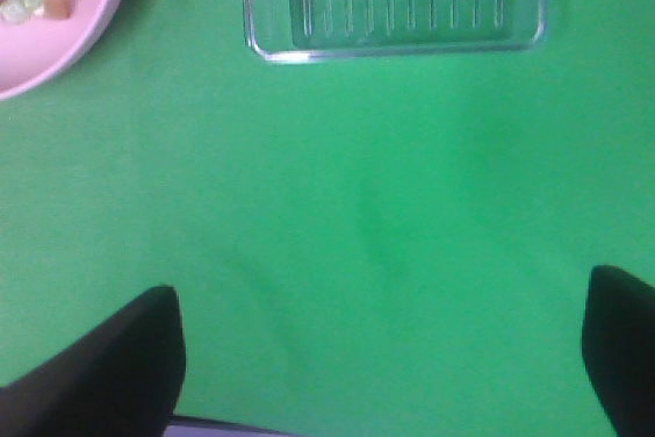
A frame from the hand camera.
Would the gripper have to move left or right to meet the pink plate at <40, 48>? left
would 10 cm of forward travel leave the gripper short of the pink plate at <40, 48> yes
